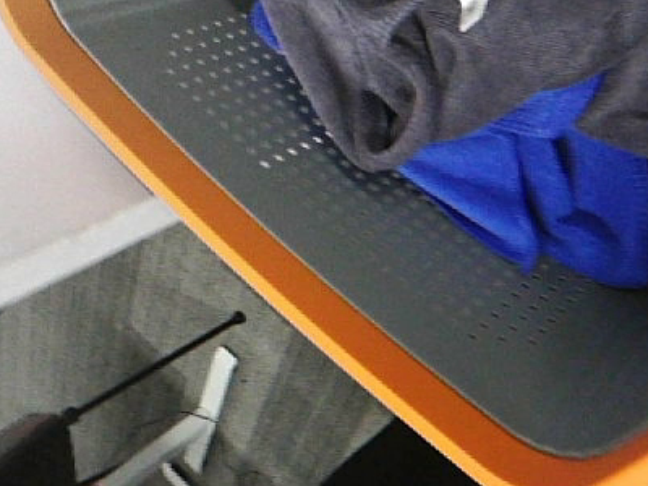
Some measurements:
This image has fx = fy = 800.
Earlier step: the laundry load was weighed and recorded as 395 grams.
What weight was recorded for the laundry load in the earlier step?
The recorded weight of the laundry load was 395 grams.
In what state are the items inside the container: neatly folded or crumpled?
Crumpled
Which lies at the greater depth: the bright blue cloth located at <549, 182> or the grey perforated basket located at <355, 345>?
The bright blue cloth
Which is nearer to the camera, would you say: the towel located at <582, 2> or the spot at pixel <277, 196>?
The towel located at <582, 2>
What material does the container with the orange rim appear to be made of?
Plastic
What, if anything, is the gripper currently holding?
Nothing visible
